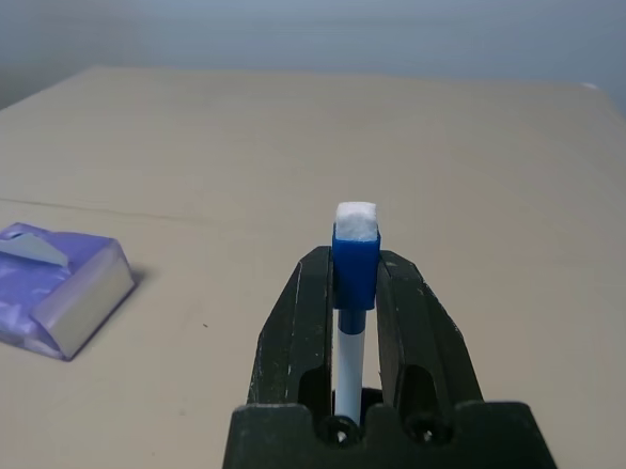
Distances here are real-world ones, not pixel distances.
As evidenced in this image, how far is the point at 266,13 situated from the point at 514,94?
772 millimetres

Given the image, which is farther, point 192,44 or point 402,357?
point 192,44

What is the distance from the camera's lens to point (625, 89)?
1.183m

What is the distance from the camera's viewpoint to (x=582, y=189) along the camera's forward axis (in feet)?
1.778

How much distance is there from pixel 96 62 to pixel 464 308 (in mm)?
1568

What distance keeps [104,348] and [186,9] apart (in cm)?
124.1

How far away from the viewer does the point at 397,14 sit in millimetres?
1170

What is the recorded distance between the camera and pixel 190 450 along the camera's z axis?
28.7 centimetres

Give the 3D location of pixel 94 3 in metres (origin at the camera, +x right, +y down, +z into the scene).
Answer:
(-0.713, -0.754, 1.336)

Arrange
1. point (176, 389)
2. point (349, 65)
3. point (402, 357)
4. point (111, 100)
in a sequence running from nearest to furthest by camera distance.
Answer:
point (402, 357), point (176, 389), point (111, 100), point (349, 65)

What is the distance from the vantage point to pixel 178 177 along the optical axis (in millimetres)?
597

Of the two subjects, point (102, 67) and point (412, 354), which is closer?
point (412, 354)

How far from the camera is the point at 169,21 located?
4.327ft

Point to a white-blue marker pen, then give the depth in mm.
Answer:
(356, 239), 114 mm

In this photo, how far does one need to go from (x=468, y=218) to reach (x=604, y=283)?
5.89 inches

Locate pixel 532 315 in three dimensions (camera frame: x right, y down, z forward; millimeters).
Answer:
(195, 72, 375)

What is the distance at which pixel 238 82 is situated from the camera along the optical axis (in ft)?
3.154

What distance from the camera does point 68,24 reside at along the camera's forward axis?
55.16 inches
